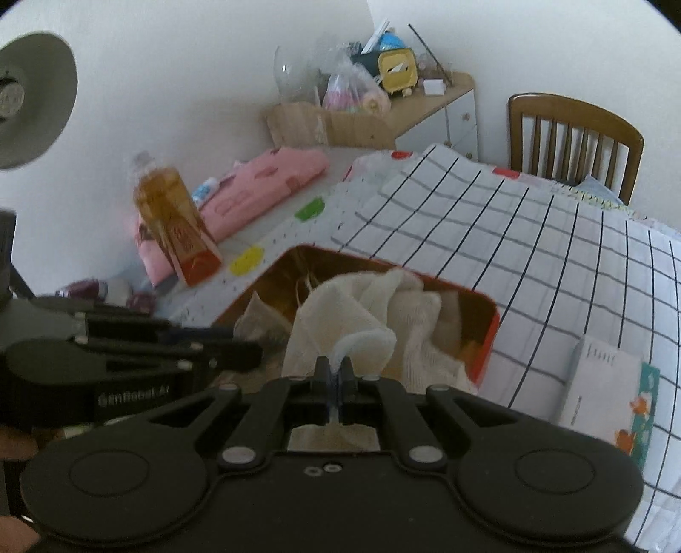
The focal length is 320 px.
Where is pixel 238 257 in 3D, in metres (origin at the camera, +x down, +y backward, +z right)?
(-0.044, -0.405, -0.128)

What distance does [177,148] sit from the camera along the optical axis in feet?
1.876

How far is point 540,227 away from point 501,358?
0.613ft

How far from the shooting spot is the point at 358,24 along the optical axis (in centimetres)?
79.9

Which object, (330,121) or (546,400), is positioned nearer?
(546,400)

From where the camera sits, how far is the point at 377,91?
634 millimetres

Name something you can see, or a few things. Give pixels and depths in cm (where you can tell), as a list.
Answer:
- white gauze cloth (358,315): 16.4 cm
- lamp (30,98)
- tin (490,336): 16.7 cm
- small white box (596,383): 15.7 cm

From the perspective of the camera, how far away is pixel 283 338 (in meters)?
0.206

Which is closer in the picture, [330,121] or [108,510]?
[108,510]

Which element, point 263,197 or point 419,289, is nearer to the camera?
point 419,289

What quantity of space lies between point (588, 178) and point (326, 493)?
104.3 centimetres

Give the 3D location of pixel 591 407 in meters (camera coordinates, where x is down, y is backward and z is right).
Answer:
(0.078, -0.148, 0.171)

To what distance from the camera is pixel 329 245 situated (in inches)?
14.51

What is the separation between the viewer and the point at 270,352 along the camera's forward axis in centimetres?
20.1

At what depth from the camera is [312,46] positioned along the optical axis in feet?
1.911

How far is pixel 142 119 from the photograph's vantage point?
1.592 feet

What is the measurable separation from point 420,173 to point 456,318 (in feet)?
0.900

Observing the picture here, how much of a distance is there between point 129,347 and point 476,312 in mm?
203
